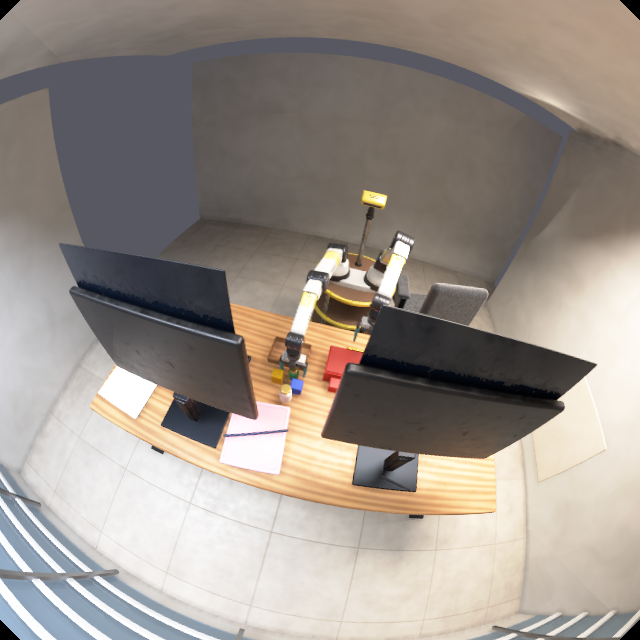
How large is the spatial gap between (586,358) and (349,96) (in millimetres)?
3692

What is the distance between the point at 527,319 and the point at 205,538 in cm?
356.5

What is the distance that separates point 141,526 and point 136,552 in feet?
0.732

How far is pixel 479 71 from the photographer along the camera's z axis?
1284mm

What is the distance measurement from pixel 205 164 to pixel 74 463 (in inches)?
163.92

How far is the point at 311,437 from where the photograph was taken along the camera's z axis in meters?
1.170

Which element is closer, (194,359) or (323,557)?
(194,359)

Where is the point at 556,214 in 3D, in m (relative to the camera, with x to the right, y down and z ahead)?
(2.531, -1.129, 1.858)

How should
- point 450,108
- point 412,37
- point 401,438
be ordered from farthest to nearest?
point 450,108 → point 412,37 → point 401,438

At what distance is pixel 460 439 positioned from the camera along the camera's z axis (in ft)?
2.389

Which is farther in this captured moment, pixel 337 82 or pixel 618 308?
pixel 337 82

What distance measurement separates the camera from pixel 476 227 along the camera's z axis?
10.604 ft

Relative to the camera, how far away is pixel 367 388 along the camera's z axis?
0.592m

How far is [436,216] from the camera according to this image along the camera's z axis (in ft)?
10.828

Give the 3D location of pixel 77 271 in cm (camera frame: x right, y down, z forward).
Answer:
(-77.9, -15.6, 58.5)

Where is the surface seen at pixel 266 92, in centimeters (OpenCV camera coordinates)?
(-69.4, -295.1, 248.3)

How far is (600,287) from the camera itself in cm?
127.0

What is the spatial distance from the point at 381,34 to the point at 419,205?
2.381 m

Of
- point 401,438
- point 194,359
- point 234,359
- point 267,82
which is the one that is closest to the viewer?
point 234,359

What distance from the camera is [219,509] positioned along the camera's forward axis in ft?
4.571

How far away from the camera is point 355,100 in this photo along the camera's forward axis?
242.7 centimetres

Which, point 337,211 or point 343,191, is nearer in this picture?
point 343,191

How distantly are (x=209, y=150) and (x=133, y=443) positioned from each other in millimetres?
3880
